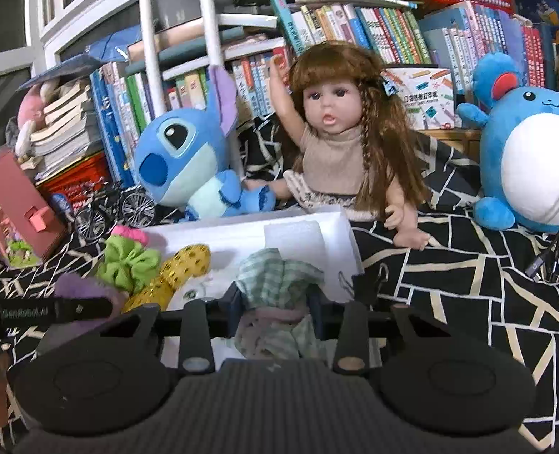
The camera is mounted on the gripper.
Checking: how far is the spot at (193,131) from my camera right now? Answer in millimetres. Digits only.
289
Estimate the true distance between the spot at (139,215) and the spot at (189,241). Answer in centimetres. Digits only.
16.4
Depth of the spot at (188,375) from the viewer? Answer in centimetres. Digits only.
5.2
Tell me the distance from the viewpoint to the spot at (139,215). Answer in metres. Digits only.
0.411
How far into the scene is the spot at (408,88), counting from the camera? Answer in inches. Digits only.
12.4
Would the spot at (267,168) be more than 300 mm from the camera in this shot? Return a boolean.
True
